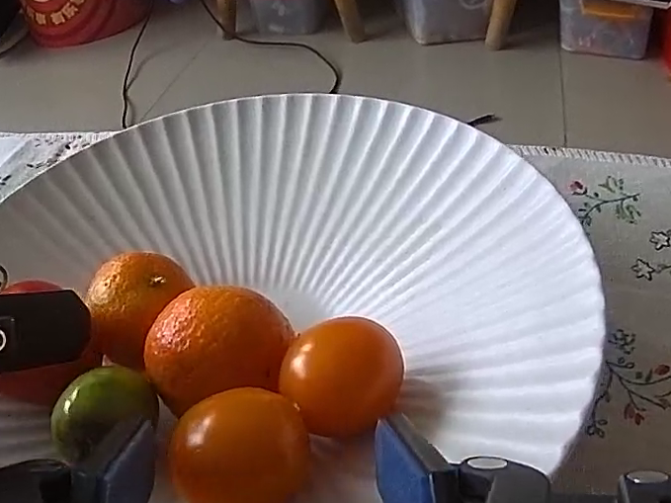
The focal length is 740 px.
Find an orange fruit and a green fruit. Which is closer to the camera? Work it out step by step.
Orange fruit: at (239, 453), depth ≈ 15.9 cm
Green fruit: at (108, 394), depth ≈ 18.1 cm
Comparison: 15.9 < 18.1
Closer to the camera: orange fruit
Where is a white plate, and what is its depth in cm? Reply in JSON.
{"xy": [398, 216], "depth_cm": 24.1}
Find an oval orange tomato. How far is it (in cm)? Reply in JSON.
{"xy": [344, 368], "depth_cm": 17.9}
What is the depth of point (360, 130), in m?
0.261
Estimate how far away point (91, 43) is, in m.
1.253
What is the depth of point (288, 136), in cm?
27.1
